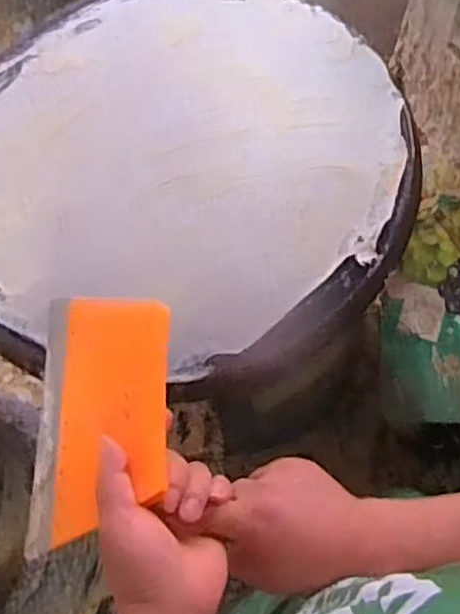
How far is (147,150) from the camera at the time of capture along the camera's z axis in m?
0.86

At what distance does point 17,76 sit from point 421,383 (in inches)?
29.17

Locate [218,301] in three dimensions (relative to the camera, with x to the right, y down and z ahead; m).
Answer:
(-0.012, -0.008, 0.791)

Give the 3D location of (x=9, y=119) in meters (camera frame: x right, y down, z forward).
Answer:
(-0.302, -0.261, 0.924)

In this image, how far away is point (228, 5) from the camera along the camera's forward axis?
96.0 centimetres

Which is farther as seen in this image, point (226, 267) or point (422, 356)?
point (422, 356)

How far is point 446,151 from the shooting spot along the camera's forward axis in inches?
42.37

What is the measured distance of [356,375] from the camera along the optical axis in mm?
1429

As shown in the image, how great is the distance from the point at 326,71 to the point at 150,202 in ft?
1.03

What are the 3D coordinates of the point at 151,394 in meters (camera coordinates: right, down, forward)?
(-0.056, 0.063, 0.499)

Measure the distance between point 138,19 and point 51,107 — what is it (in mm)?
197

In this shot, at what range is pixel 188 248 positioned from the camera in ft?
2.66

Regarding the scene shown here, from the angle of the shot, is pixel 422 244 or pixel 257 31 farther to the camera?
pixel 422 244

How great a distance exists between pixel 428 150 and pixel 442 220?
137 mm

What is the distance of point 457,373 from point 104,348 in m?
0.62

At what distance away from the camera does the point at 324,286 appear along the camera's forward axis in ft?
2.56

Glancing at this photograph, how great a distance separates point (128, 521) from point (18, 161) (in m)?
0.59

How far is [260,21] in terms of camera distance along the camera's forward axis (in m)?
0.94

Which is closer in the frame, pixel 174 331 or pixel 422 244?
pixel 174 331

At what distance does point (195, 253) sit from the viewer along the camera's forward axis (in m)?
0.81

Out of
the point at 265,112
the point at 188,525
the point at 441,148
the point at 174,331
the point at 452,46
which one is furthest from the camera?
the point at 441,148

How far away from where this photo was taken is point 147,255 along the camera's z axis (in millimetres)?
815

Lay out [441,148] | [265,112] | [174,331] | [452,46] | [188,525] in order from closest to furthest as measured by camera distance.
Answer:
[188,525], [174,331], [265,112], [452,46], [441,148]
